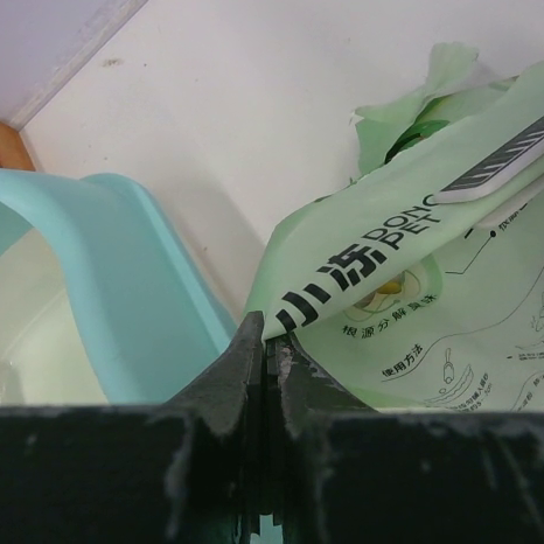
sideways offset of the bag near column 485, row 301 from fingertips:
Right: 8 cm.
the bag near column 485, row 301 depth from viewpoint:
16 cm.
